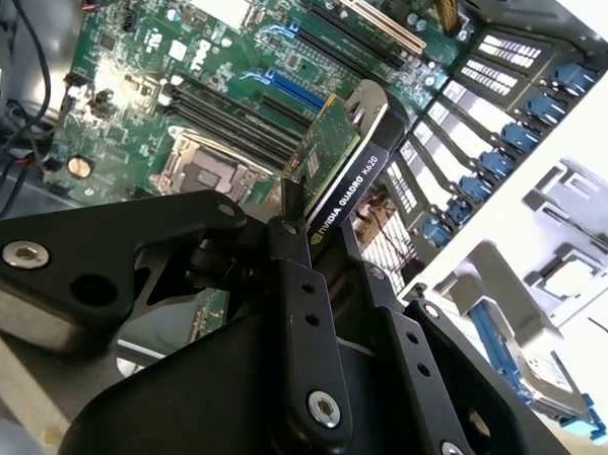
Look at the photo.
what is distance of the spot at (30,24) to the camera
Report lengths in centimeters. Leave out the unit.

29.4

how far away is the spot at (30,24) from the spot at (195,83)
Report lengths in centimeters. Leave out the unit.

12.5

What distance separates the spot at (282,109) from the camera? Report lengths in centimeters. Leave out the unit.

35.6

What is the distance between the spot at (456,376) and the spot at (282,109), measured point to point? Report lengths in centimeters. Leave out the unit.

29.9

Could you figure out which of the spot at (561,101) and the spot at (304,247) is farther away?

spot at (561,101)

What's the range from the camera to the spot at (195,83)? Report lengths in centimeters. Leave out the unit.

34.3

